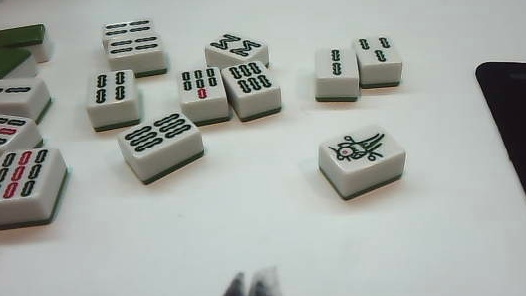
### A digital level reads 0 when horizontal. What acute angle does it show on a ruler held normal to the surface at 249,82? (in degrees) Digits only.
90

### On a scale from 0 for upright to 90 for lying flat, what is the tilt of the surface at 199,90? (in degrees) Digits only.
90

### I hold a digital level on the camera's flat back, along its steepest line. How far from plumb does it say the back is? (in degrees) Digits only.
42

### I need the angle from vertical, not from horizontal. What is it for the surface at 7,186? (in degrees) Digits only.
89

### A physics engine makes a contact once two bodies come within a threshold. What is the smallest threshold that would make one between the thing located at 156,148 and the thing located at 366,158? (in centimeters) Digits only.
7.6

